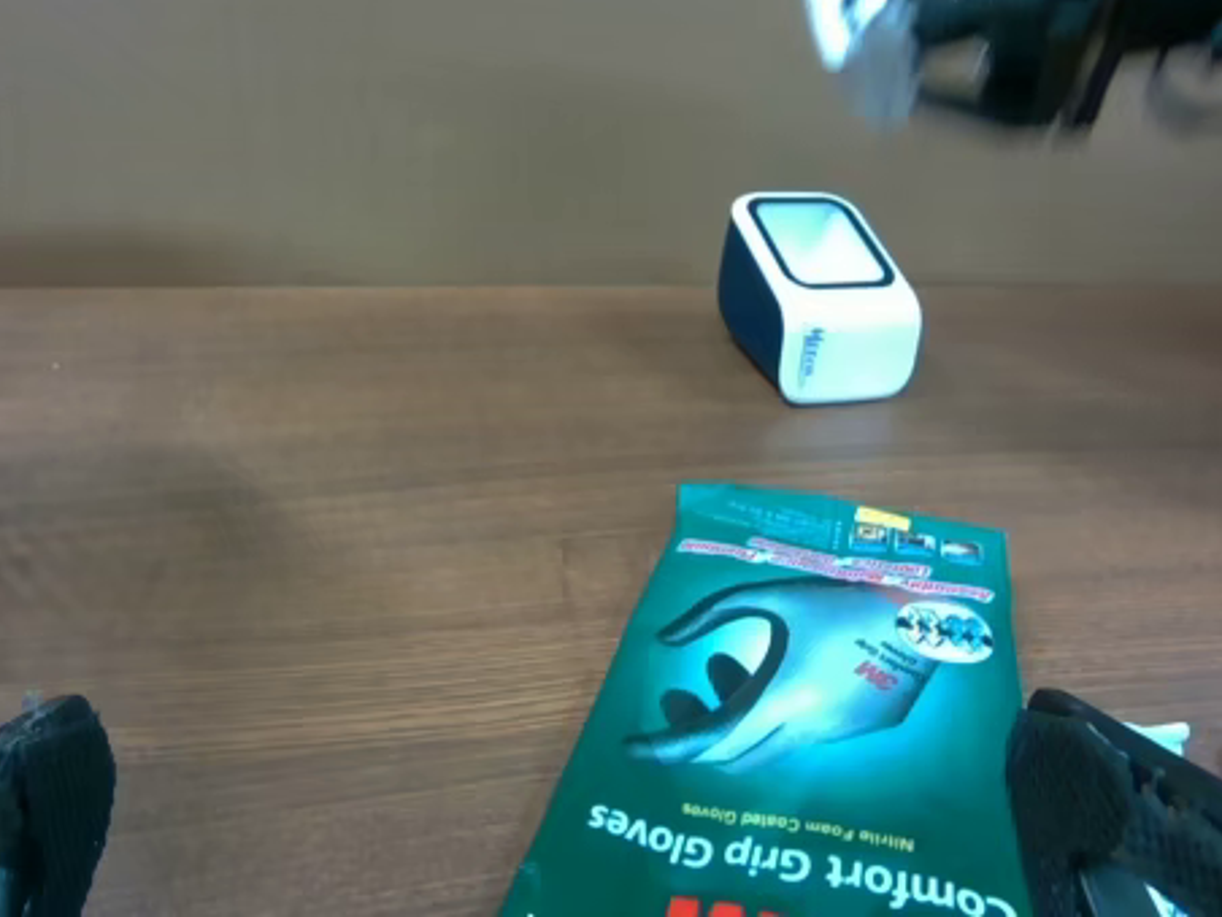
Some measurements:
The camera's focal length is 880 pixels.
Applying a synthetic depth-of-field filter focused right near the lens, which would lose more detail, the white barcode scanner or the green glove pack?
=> the white barcode scanner
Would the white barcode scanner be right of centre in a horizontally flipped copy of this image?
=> no
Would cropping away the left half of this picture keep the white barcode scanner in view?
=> yes
